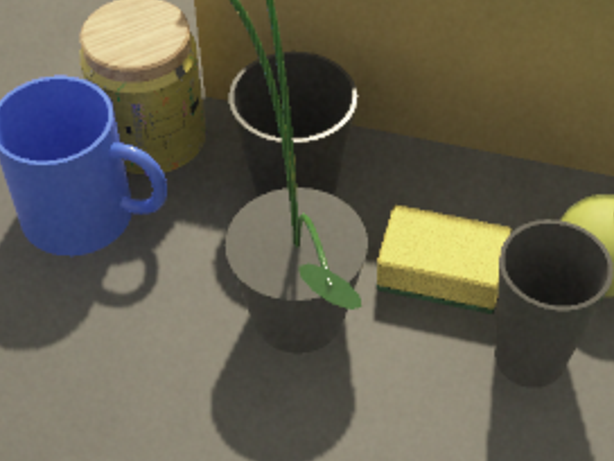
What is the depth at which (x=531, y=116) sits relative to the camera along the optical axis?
0.850 meters

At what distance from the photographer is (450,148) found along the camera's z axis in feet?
2.935

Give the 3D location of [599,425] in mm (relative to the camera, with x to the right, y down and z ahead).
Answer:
(193, 129, 738)

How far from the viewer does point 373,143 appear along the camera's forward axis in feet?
2.947

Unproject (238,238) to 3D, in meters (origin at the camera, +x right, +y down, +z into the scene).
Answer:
(-0.045, 0.005, 0.734)

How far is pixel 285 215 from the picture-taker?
745 millimetres

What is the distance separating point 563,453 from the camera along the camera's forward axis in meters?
0.726

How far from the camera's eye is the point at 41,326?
0.792 m

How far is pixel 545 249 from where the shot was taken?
725 mm

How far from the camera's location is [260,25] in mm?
856
